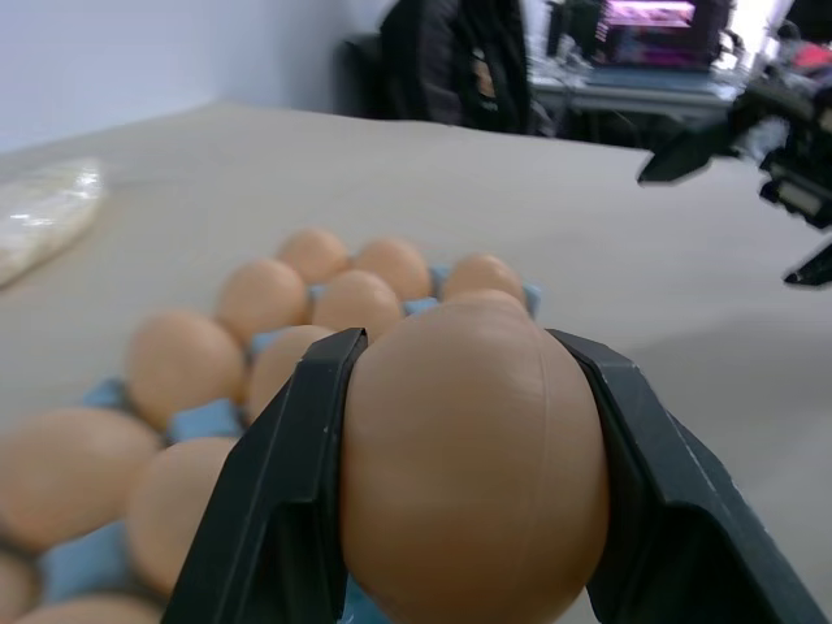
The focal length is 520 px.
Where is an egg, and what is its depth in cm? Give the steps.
Location: (73, 462)
Endpoints: (81, 408), (81, 534)
Span in the image = 534 - 408 = 126 px
True span ≈ 3.6 cm
Distance from the camera = focal length × true span / span in the image = 520 × 3.6 / 126 = 14.9 cm
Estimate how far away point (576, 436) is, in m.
0.066
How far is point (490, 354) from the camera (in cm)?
7.0
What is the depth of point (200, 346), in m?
0.186
